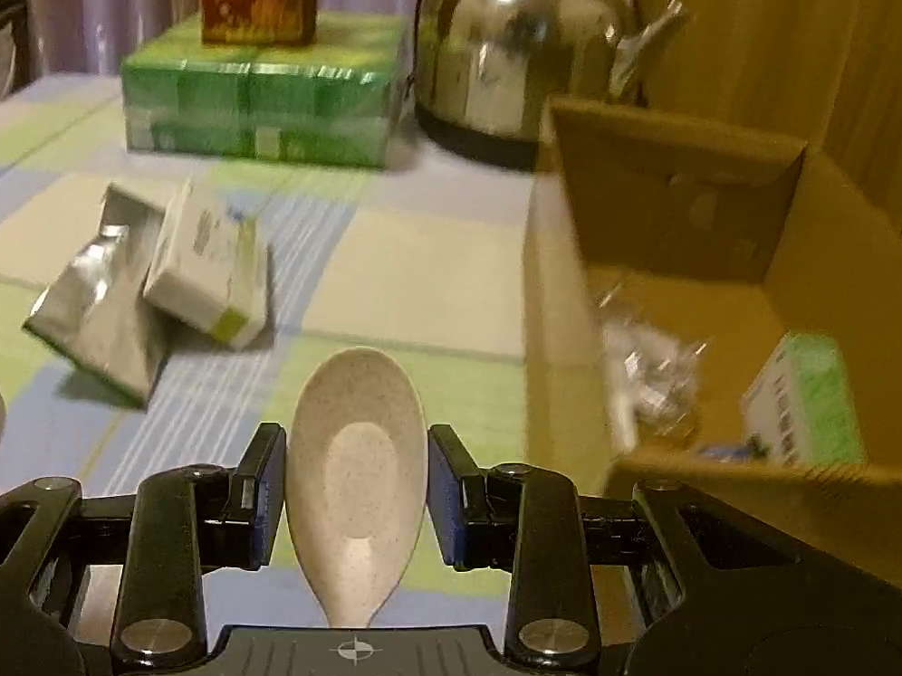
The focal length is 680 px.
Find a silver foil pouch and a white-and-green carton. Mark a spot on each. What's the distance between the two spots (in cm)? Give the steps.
Silver foil pouch: pixel (98, 305), depth ≈ 36.9 cm
White-and-green carton: pixel (211, 269), depth ≈ 40.5 cm
Difference in the image plane ≈ 6.4 cm
Depth difference = 40.5 - 36.9 = 3.6 cm
Total distance = sqrt(difference in the image plane^2 + depth difference^2) = sqrt(6.4^2 + 3.6^2) = 7.3 cm
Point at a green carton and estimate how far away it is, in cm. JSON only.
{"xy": [804, 413], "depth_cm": 23.5}
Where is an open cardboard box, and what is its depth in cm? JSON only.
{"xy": [672, 214], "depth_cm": 45.8}
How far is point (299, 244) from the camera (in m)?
0.52
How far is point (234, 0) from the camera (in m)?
0.61
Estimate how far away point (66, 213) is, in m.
0.54
